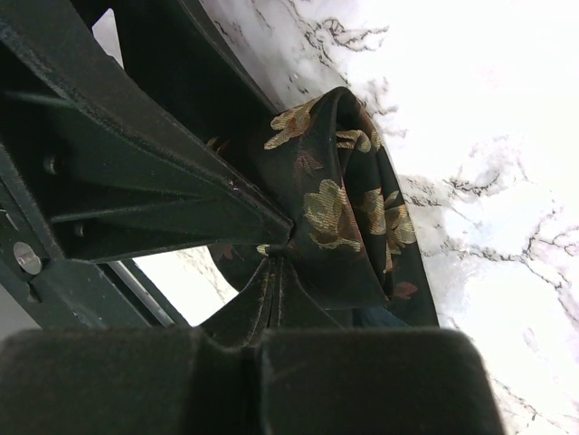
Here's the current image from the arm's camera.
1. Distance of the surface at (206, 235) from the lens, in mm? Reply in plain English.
Somewhere near 133 mm.
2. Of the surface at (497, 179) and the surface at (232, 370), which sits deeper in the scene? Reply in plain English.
The surface at (497, 179) is further away.
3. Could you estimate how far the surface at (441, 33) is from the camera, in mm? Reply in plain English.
Roughly 138 mm from the viewpoint.
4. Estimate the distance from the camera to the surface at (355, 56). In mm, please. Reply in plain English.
Around 152 mm.
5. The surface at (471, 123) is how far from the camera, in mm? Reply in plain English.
Estimated at 145 mm.
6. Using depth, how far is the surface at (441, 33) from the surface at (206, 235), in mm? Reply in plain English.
It comes to 120 mm.
